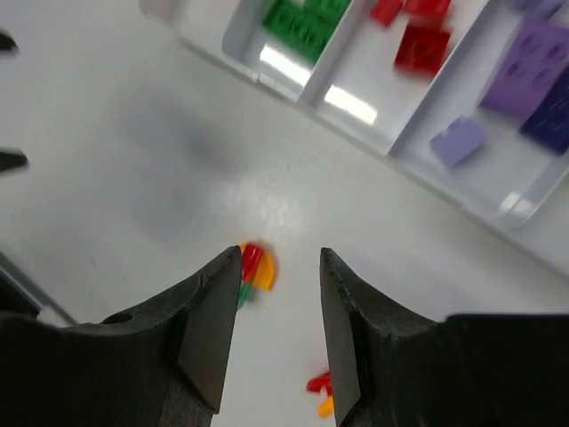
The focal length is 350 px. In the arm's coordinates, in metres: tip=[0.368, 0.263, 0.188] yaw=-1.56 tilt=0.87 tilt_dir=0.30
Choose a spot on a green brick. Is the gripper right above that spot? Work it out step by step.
Green brick: pixel (299, 28)
Where the gripper would land: (349, 222)
Error right in the picture: about -0.043 m
Error up in the picture: about 0.170 m
Picture right, in the arm's axes = (cos(yaw), sin(yaw)) = (cos(-1.56), sin(-1.56)) = (0.011, -1.000)
Picture up, in the arm's axes = (-sin(yaw), cos(yaw)) = (1.000, 0.011)
Move = error right * picture right + error up * picture up = -0.043 * (0.011, -1.000) + 0.170 * (1.000, 0.011) = (0.170, 0.045) m
Target = tip + move = (0.368, 0.263) + (0.170, 0.045) = (0.538, 0.308) m
Length of the move = sqrt(0.170^2 + 0.045^2) = 0.176 m
Lined up (within 0.02 m)? 0.176 >= 0.02, so no
